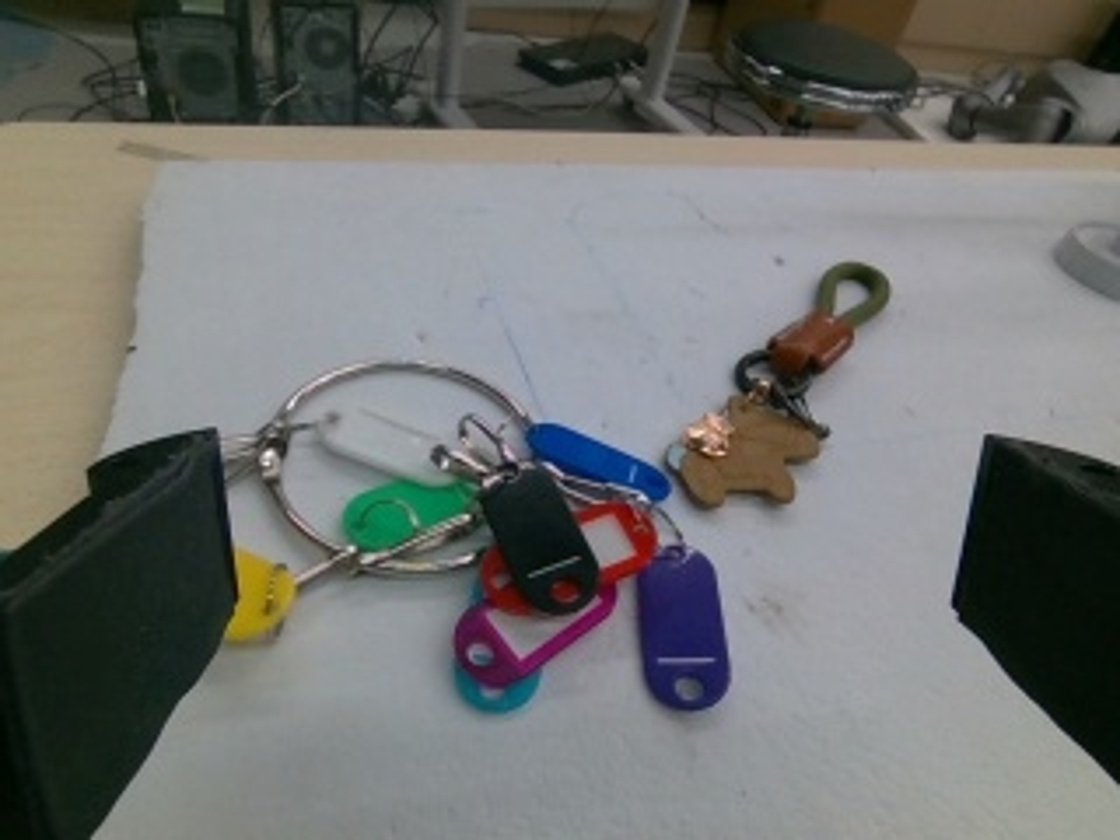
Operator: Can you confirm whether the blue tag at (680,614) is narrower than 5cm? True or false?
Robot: true
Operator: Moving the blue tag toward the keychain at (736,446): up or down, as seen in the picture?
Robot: up
